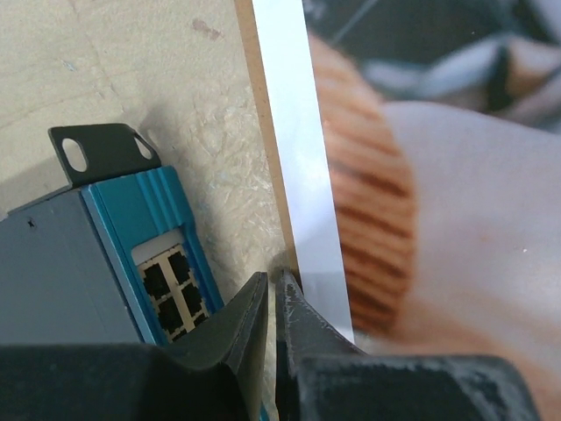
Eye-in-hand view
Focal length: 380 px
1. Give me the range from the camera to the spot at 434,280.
12.5 cm
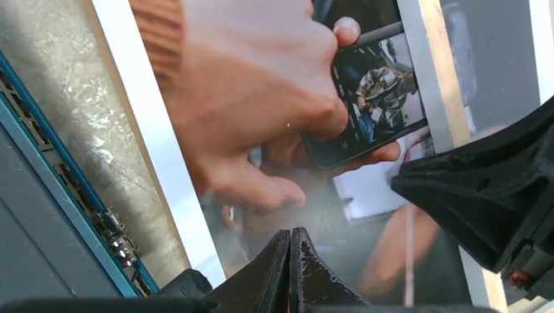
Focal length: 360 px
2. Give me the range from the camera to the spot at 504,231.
16.5 cm
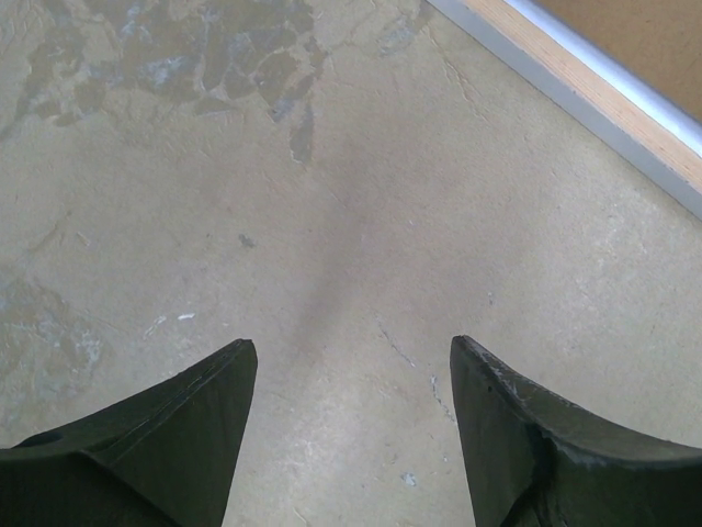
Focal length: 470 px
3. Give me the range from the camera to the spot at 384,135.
25.9 cm
